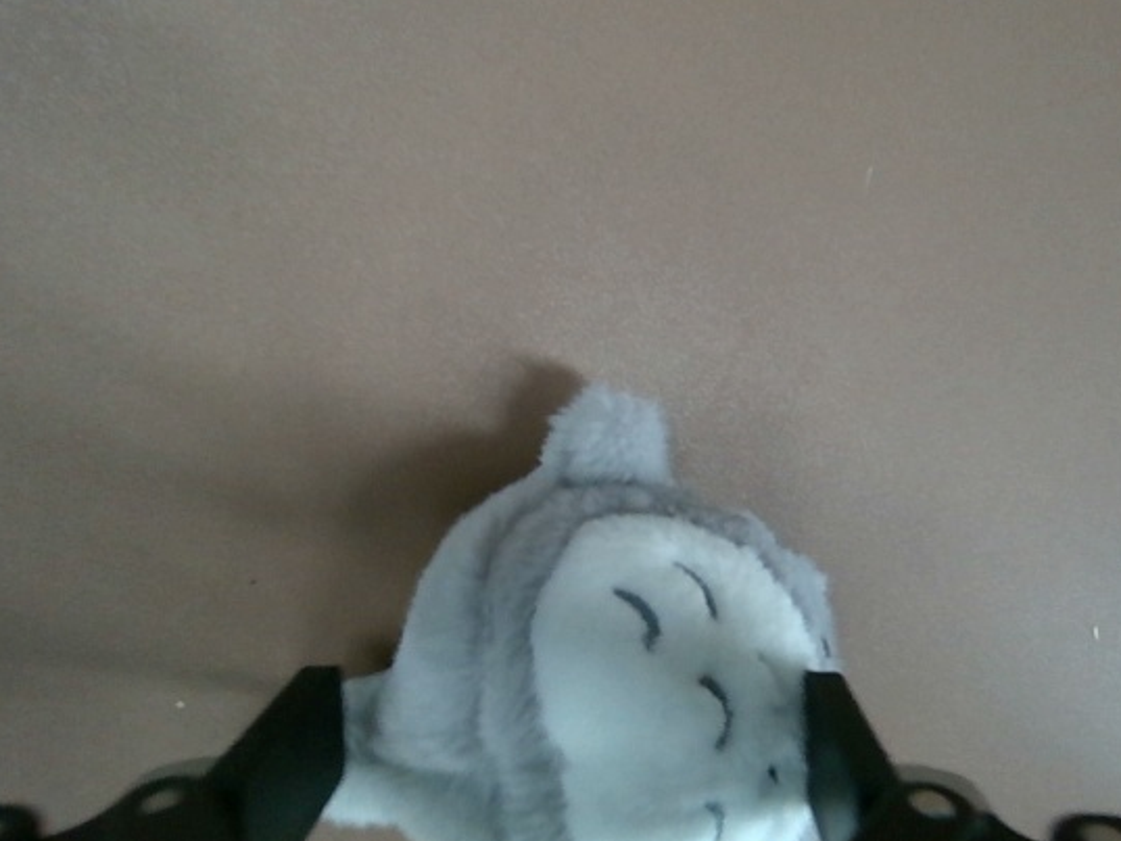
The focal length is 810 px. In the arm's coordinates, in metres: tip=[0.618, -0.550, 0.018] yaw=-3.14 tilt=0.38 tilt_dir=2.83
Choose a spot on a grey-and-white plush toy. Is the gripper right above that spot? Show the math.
Grey-and-white plush toy: pixel (581, 733)
Spot straight below the gripper: (571, 719)
Offset right in the image ≈ -0.006 m
Offset up in the image ≈ 0.015 m
Image right, in the arm's axes = (cos(yaw), sin(yaw)) = (cos(-3.14), sin(-3.14)) = (-1.000, -0.002)
Image up, in the arm's axes = (-sin(yaw), cos(yaw)) = (0.002, -1.000)
Move = offset right × image right + offset up × image up = -0.006 × (-1.000, -0.002) + 0.015 × (0.002, -1.000) = (0.006, -0.015) m
Target = tip + move = (0.618, -0.550) + (0.006, -0.015) = (0.624, -0.565) m
Distance to move = √(0.006² + (-0.015)²) = 0.016 m
Lined up (within 0.02 m)? 0.016 < 0.02, so yes
